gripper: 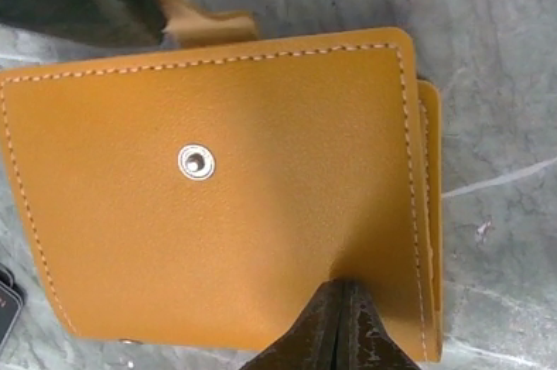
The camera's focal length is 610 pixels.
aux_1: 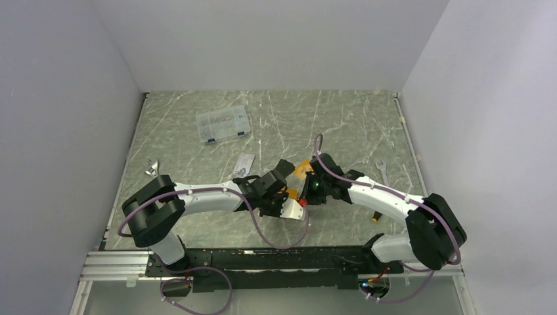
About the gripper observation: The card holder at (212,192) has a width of 10.6 centimeters.
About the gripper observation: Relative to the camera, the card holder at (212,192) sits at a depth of 14.4 centimeters.
